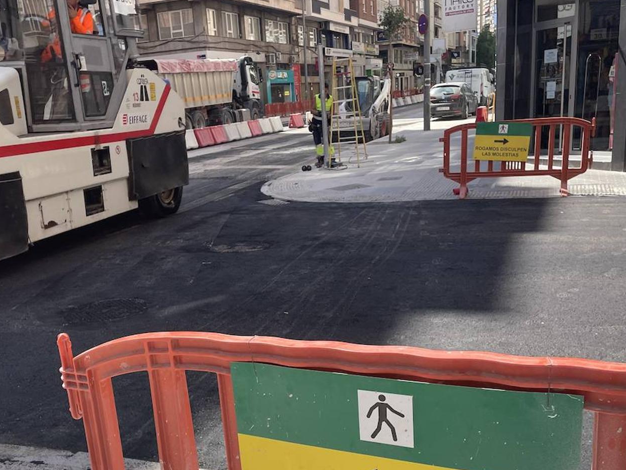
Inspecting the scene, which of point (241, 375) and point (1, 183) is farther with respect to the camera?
point (1, 183)

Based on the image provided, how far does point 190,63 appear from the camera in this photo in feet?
88.1

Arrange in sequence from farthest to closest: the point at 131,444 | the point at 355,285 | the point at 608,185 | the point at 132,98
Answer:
1. the point at 608,185
2. the point at 132,98
3. the point at 355,285
4. the point at 131,444

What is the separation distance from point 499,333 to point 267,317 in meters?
1.78

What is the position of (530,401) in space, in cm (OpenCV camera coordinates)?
(54, 41, 166)

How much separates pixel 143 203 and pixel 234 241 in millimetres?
2335

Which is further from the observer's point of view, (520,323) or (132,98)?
(132,98)

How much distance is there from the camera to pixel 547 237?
7.66 meters

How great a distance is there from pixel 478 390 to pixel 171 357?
95 cm

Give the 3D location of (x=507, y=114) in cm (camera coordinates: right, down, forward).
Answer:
(429, -268, 1473)

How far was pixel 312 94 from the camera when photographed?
2177 inches

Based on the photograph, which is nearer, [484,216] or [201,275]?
[201,275]

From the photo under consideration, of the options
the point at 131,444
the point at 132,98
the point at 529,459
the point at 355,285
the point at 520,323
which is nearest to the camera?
the point at 529,459

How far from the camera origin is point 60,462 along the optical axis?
325 centimetres

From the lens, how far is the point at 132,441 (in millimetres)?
3438

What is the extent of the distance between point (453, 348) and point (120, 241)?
17.6 feet

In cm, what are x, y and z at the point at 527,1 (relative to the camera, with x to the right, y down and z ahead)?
(456, -499, 1426)

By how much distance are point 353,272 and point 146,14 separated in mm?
40648

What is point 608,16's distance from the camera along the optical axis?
13.2 metres

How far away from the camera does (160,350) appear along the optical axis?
206cm

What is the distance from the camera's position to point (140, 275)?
6.73 m

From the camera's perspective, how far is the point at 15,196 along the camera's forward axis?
652 cm

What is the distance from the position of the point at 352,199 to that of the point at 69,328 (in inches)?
255
